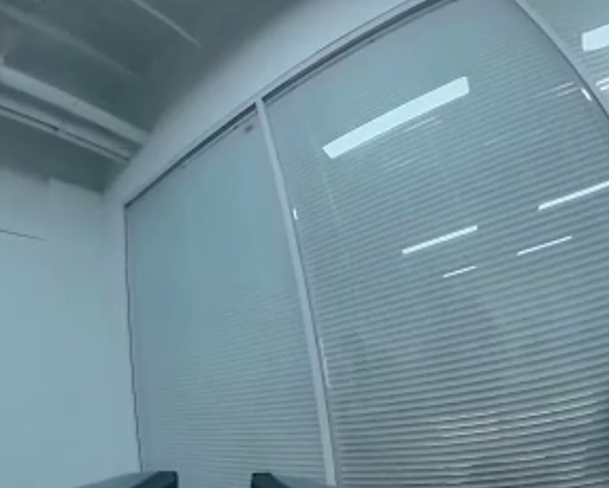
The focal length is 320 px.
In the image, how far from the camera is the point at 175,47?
6.931 ft

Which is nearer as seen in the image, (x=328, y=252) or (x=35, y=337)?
(x=328, y=252)

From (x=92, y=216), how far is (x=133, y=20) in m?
1.506

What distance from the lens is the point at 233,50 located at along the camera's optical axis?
68.89 inches

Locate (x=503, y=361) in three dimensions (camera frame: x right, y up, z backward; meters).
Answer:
(0.550, -0.285, -0.803)

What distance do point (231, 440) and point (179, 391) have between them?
0.370 metres

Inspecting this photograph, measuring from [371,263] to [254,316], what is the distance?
485 millimetres

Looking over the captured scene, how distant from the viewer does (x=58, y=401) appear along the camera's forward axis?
1.191m

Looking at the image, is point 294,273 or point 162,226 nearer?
point 294,273

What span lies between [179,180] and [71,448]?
158.5 centimetres

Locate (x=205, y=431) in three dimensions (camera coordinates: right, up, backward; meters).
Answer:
(-0.395, -0.794, -1.160)

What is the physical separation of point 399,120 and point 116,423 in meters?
1.960

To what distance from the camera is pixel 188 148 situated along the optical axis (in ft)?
5.519

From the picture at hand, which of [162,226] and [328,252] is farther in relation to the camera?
[162,226]

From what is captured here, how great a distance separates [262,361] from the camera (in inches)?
44.82

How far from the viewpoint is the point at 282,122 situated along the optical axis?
1.426 meters

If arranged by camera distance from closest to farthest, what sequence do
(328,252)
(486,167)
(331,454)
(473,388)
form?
1. (473,388)
2. (331,454)
3. (486,167)
4. (328,252)

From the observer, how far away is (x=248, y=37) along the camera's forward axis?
1.713m

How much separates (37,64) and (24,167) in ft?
2.796

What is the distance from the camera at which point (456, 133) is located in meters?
1.049

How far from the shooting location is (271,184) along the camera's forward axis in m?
1.360

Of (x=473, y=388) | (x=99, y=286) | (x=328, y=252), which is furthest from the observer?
(x=99, y=286)

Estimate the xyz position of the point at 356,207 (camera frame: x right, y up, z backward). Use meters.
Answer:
(0.179, 0.125, -1.147)
